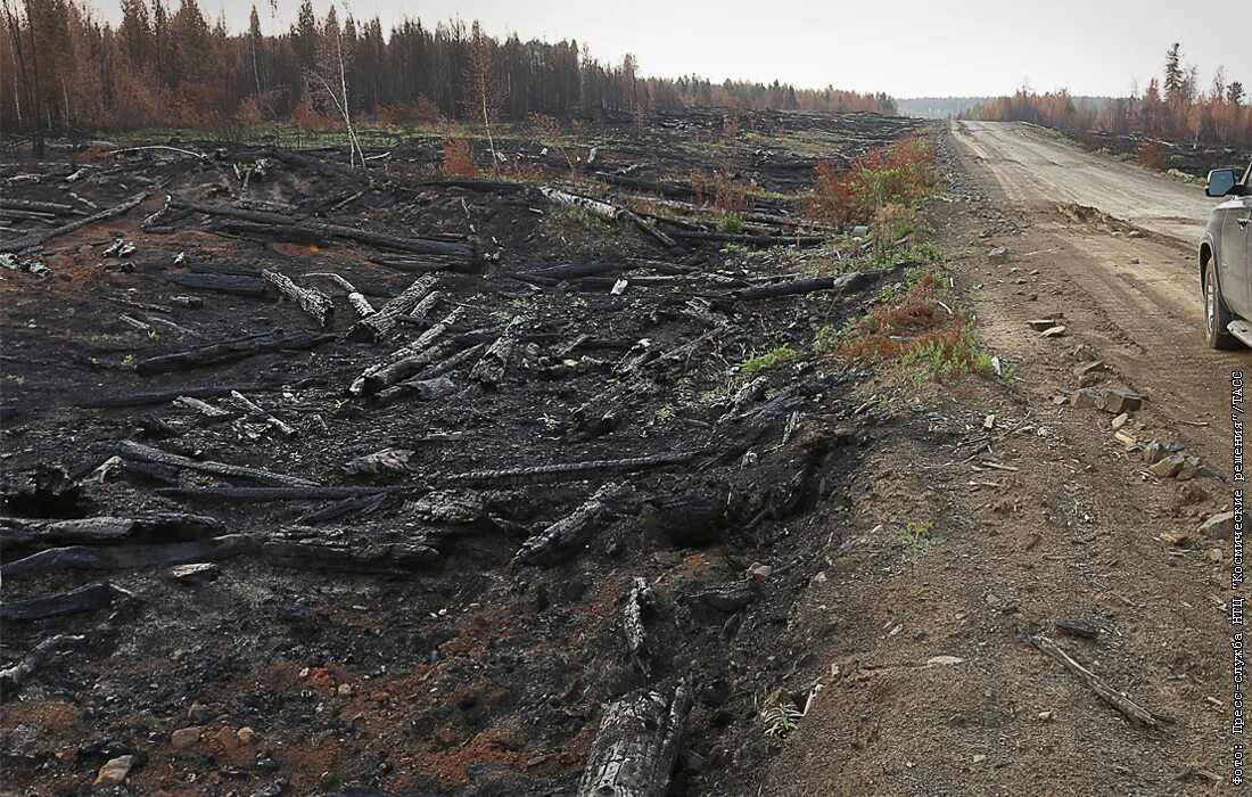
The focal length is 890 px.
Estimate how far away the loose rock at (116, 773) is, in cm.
454.3
